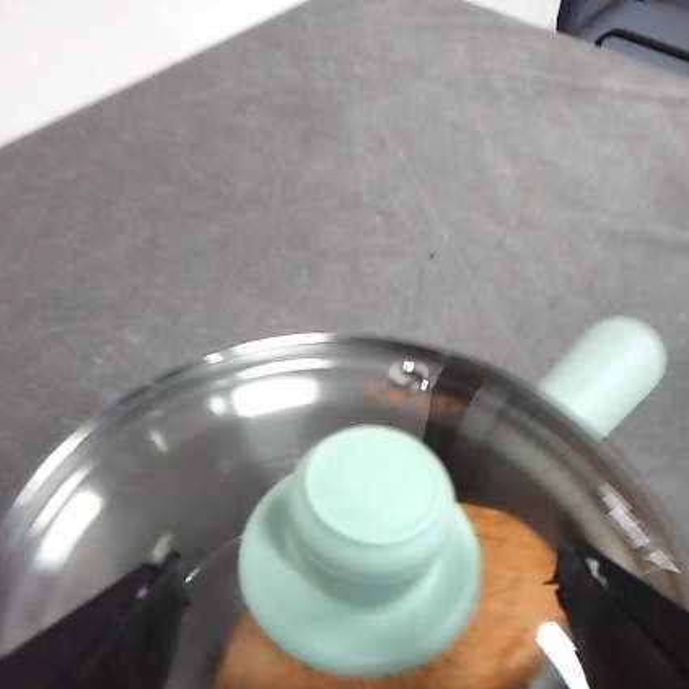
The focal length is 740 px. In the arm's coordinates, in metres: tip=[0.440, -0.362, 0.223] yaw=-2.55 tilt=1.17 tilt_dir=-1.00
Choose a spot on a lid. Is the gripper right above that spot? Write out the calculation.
Lid: pixel (184, 456)
Where the gripper would land: (378, 621)
Gap right in the picture ≈ -0.053 m
Gap up in the picture ≈ 0.067 m
Picture right, in the arm's axes = (cos(yaw), sin(yaw)) = (cos(-2.55), sin(-2.55)) = (-0.830, -0.558)
Picture up, in the arm's axes = (-sin(yaw), cos(yaw)) = (0.558, -0.830)
Move = gap right × picture right + gap up × picture up = -0.053 × (-0.830, -0.558) + 0.067 × (0.558, -0.830) = (0.081, -0.026) m
Target = tip + move = (0.440, -0.362) + (0.081, -0.026) = (0.521, -0.388) m
Length of the move = √(0.081² + (-0.026)²) = 0.085 m
Lined up (within 0.02 m)? 0.085 ≥ 0.02, so no
